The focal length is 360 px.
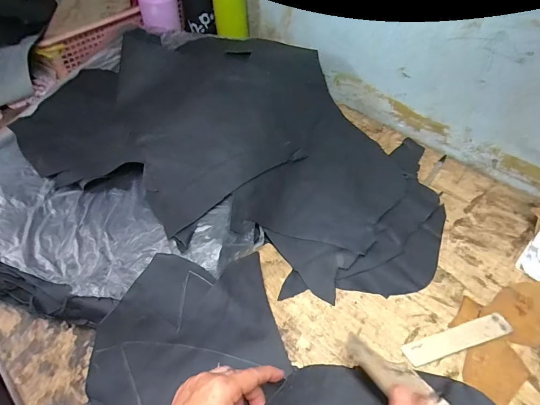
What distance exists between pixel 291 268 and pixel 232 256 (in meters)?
0.079

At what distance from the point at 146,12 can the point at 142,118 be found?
0.308 metres

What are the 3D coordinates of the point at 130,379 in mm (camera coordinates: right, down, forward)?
(-140, 178, 361)

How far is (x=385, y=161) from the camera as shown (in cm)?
54.5

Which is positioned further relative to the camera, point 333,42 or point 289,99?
point 333,42

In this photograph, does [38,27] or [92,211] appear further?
[38,27]

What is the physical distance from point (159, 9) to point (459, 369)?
0.728m

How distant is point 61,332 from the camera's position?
15.97 inches

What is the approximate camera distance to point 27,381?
375mm

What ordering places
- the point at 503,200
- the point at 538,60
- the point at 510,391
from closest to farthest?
the point at 510,391, the point at 538,60, the point at 503,200

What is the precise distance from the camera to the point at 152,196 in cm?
43.9

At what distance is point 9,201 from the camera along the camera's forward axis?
436mm

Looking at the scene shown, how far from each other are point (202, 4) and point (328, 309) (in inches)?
26.09

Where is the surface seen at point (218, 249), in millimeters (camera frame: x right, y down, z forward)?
(-58, 53, 404)

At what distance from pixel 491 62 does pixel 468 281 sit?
27.9 cm

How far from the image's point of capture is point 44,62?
65.4 centimetres

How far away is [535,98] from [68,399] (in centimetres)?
63.5

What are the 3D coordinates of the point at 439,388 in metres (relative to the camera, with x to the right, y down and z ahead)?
(0.166, 0.183, 0.351)

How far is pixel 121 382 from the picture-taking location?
0.361 metres

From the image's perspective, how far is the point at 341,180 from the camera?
0.505 meters

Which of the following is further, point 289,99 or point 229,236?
point 289,99

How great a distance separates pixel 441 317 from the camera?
15.78 inches

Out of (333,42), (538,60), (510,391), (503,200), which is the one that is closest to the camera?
(510,391)
